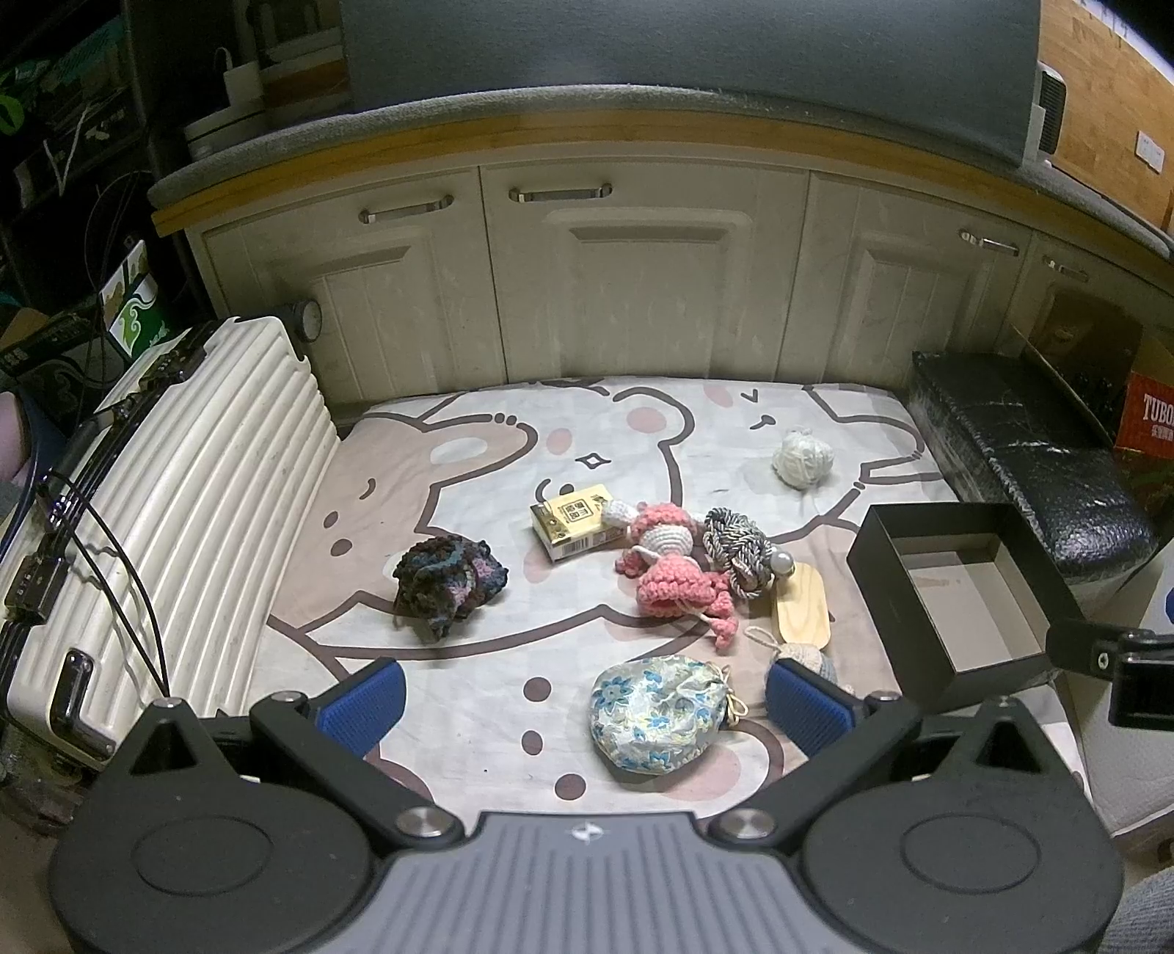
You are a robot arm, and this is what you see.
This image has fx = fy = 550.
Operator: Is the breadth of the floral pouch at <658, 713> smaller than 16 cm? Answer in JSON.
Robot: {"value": true}
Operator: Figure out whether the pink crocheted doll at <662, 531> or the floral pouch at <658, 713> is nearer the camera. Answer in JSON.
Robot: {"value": "floral pouch"}
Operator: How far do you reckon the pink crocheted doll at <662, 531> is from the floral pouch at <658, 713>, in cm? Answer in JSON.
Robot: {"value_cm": 16.4}
